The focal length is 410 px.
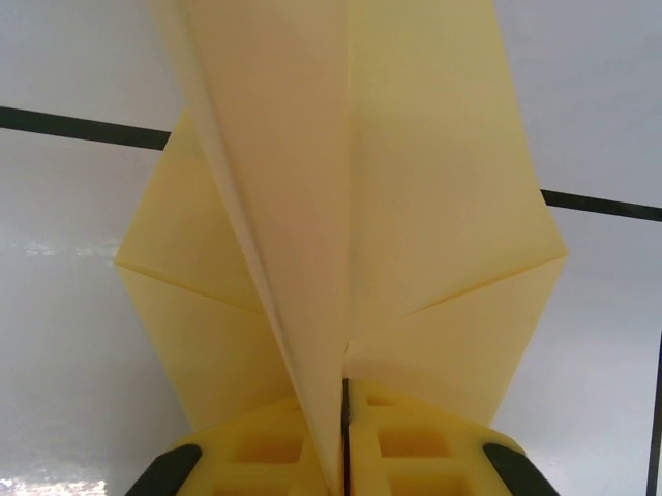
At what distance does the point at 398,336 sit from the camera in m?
0.095

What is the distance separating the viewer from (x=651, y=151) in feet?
0.374

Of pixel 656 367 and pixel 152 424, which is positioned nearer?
pixel 152 424

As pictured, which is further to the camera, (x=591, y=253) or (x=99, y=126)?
(x=591, y=253)

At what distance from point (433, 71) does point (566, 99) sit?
0.040 metres

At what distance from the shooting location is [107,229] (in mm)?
79

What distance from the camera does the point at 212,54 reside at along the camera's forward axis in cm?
8.2

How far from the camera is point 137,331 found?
81 millimetres

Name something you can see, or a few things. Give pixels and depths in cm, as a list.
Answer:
- paper plane [352, 207]: 9.1 cm

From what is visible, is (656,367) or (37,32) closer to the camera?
(37,32)

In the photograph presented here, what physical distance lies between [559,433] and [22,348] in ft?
0.419

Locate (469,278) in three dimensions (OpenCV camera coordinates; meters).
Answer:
(0.034, 0.006, 0.099)

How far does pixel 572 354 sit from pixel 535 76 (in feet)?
0.242

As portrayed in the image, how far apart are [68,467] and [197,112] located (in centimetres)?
7.4

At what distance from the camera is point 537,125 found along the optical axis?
104 mm

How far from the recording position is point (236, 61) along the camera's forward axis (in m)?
0.083

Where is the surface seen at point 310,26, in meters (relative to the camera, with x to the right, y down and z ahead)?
(-0.004, -0.048, 0.086)

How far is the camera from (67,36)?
7.6 centimetres
